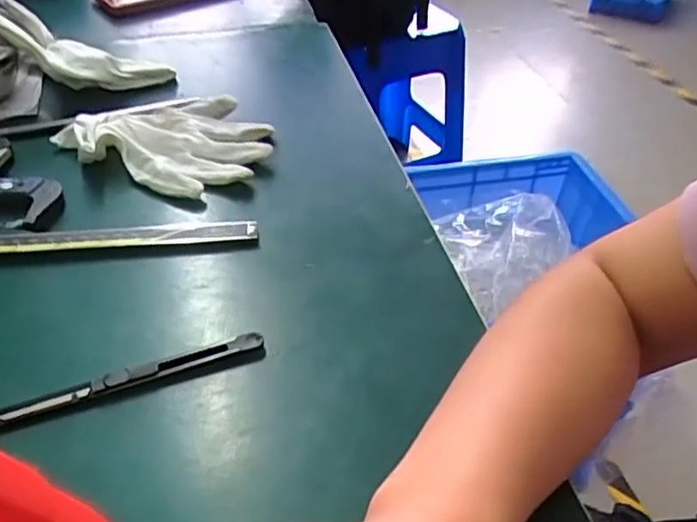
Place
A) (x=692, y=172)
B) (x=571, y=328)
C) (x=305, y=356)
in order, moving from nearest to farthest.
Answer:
(x=571, y=328) → (x=305, y=356) → (x=692, y=172)

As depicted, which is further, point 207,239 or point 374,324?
point 207,239

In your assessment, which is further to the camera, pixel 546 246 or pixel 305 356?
pixel 546 246

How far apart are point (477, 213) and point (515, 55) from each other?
136.4 cm

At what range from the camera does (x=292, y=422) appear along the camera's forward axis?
306 millimetres

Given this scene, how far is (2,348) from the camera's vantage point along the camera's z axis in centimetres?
33.2

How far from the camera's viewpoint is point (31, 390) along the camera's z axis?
0.309 metres

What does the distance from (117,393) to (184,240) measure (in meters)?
0.115

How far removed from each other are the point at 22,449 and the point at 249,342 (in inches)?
4.52

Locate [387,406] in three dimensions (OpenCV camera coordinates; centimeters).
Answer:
(2.0, 7.3, 31.1)

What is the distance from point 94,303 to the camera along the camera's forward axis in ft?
1.169

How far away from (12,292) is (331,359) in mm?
187

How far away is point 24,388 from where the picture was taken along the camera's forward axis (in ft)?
1.019

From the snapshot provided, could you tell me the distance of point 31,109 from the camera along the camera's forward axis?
1.603 ft

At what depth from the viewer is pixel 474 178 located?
0.856 metres

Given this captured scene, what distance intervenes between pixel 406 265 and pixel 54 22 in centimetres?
51.1

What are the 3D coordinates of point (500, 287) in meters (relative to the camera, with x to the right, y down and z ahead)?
(0.185, 0.032, 0.761)

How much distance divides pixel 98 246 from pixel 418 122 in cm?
127.9

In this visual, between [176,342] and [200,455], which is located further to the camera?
[176,342]

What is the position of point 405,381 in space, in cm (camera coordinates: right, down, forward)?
(3.0, 6.2, 32.1)

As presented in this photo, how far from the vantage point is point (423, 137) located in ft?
5.448

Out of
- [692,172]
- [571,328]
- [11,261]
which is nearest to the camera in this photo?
[571,328]

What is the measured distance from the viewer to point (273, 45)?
1.945ft
